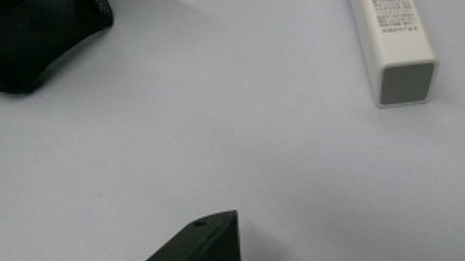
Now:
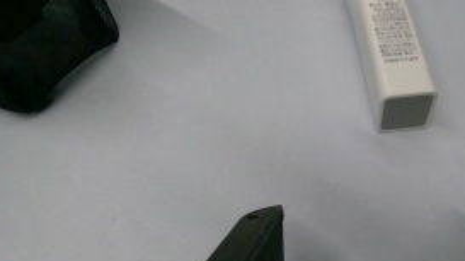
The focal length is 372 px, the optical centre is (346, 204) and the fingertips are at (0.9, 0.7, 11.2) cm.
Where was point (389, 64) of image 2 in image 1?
[387, 34]
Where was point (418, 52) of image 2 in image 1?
[417, 22]
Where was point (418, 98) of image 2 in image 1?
[418, 66]
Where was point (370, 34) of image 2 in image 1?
[367, 6]
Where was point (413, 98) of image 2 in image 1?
[413, 66]
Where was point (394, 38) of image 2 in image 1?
[392, 9]
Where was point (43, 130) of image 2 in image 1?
[32, 111]
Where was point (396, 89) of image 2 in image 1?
[394, 57]
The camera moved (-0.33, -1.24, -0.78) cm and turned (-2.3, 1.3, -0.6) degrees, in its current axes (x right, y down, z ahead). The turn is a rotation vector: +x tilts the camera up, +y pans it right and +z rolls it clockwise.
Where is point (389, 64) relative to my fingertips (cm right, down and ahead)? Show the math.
In image 1: (387, 34)
Lens distortion: small
Without the rotation = (387, 34) rotated by (2.3, -1.3, 0.6) degrees = (381, 16)
Parallax in y = 16 − 64 = -48 px
Pixels from centre = 16 − 204 = -188 px
Depth = (focal length × move down − pixels from centre × move ahead) / parallax = (372 × (-1.24) − (-188) × (-0.78)) / (-48) = (-461.28 − 146.64) / (-48) = -607.92 / (-48) = 12.7 cm
Right of the camera = (x − centre x) × depth / focal length = (389 − 346) × 12.7 / 372 = 1.5 cm
Down from the camera = (y − centre y) × depth / focal length = (64 − 204) × 12.7 / 372 = -4.8 cm
Offset = (right, down, depth) − fingertips = (1.5, -4.8, 12.7) − (0.9, 0.7, 11.2) = (0.6, -5.5, 1.5) cm
Would the fingertips close on that exact spot? no
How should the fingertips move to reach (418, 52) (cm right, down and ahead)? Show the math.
In image 1: (417, 22)
Lens distortion: small
Without the rotation = (417, 22) rotated by (2.3, -1.3, 0.6) degrees = (412, 5)
Parallax in y = 5 − 52 = -47 px
Pixels from centre = 5 − 204 = -199 px
Depth = (focal length × move down − pixels from centre × move ahead) / parallax = (372 × (-1.24) − (-199) × (-0.78)) / (-47) = (-461.28 − 155.22) / (-47) = -616.5 / (-47) = 13.1 cm
Right of the camera = (x − centre x) × depth / focal length = (418 − 346) × 13.1 / 372 = 2.5 cm
Down from the camera = (y − centre y) × depth / focal length = (52 − 204) × 13.1 / 372 = -5.4 cm
Offset = (right, down, depth) − fingertips = (2.5, -5.4, 13.1) − (0.9, 0.7, 11.2) = (1.6, -6.1, 1.9) cm
Would the fingertips close on that exact spot? no
